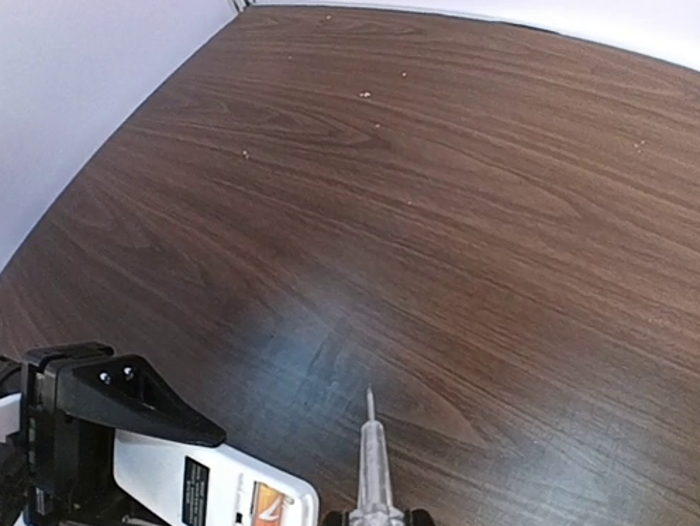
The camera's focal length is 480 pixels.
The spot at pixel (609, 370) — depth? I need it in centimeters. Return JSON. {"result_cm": 27.0}
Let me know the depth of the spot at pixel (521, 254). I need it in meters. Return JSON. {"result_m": 0.333}
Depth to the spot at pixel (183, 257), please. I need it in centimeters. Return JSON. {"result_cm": 43.3}
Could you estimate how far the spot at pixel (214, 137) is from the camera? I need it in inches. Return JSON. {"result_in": 20.6}
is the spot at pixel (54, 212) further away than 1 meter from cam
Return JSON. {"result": false}
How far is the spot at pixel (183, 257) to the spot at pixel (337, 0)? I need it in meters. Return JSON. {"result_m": 0.455}
